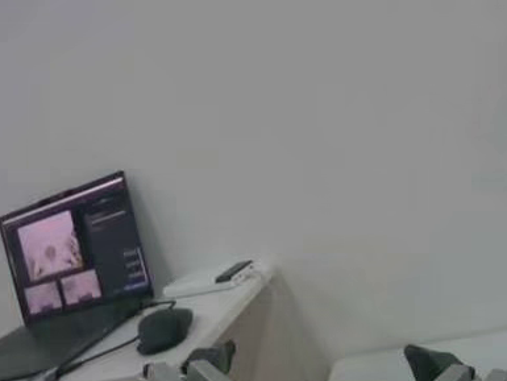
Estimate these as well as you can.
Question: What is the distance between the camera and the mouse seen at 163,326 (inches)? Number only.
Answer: 22.2

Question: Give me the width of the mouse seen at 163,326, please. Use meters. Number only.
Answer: 0.066

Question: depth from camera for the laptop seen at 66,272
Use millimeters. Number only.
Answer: 905

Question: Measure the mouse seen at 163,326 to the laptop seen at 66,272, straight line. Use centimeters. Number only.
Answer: 46.7

